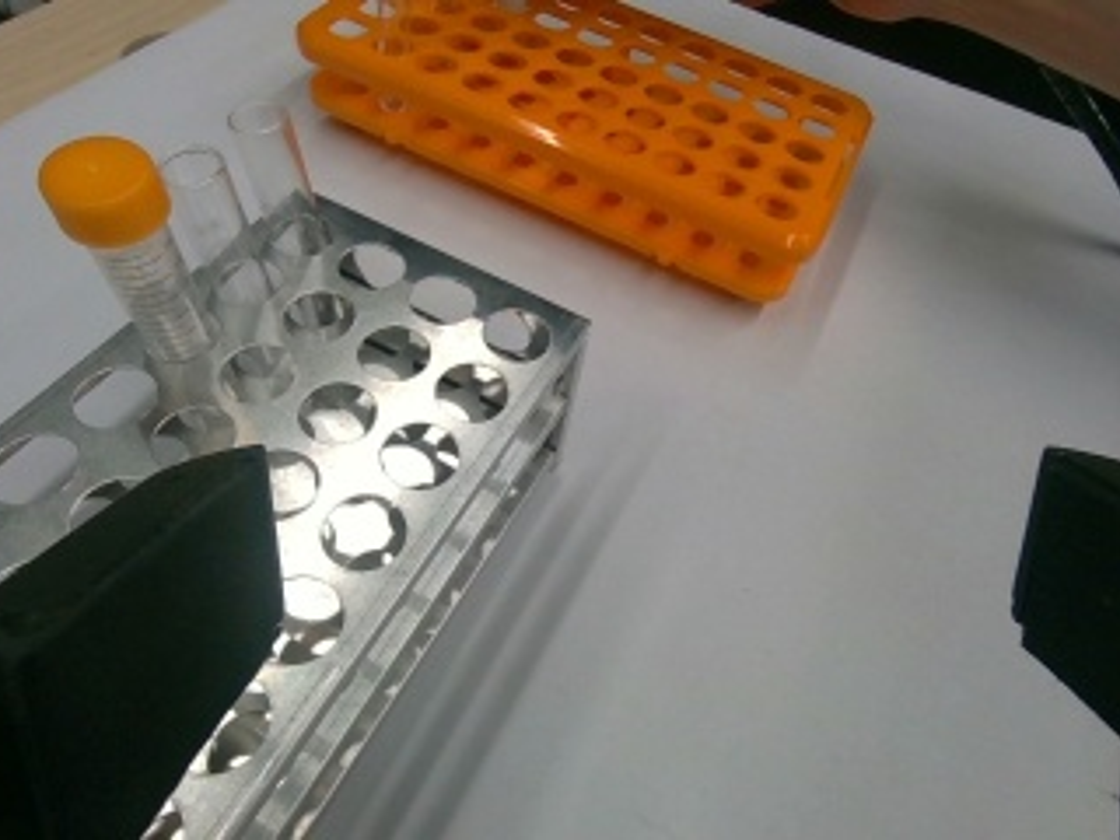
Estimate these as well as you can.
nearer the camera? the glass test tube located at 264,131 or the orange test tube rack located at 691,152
The glass test tube
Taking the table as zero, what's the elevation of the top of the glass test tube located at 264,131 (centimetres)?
11.1 centimetres
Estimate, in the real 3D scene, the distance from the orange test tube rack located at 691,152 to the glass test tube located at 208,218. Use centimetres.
20.2 centimetres
